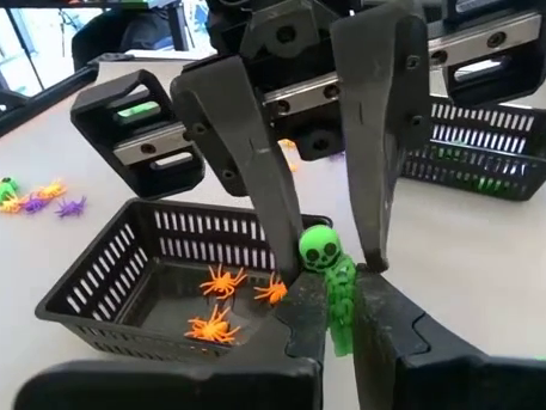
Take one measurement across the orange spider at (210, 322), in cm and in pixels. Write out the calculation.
Physical size ≈ 3.3 cm
Edges: (194, 319), (239, 329)
Size in pixels = sqrt((239 - 194)^2 + (329 - 319)^2) = 46 px
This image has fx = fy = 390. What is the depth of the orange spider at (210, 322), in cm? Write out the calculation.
Distance = focal length * physical size / size in pixels = 390 * 3.3 / 46 = 28.0 cm
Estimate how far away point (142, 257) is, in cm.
30.5
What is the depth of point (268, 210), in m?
0.12
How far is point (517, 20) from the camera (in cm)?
13.6
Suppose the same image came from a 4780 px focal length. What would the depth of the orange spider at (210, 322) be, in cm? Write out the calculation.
Distance = focal length * physical size / size in pixels = 4780 * 3.3 / 46 = 342.9 cm
